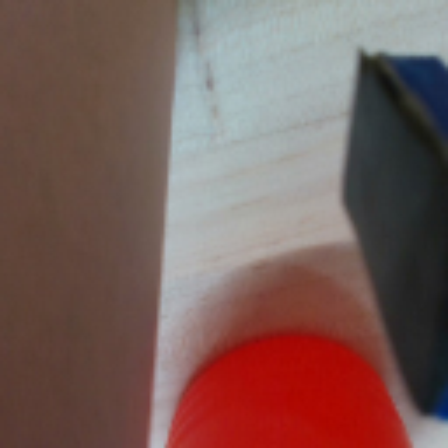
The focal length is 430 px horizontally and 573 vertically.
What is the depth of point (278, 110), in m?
0.114
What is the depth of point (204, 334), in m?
0.153
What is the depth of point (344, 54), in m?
0.107
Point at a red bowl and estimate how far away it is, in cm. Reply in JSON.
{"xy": [281, 400], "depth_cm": 13.6}
